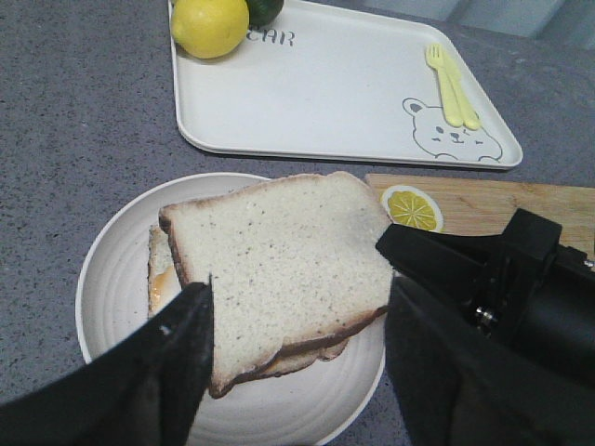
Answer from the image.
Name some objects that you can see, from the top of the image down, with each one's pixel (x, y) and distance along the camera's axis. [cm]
yellow lemon: [205, 29], 42.0 cm
yellow plastic fork: [434, 59], 59.1 cm
white tray: [321, 82], 49.6 cm
yellow plastic knife: [471, 121], 52.7 cm
lemon slice: [407, 205], 39.2 cm
wooden cutting board: [468, 206], 42.0 cm
white plate: [311, 405], 28.5 cm

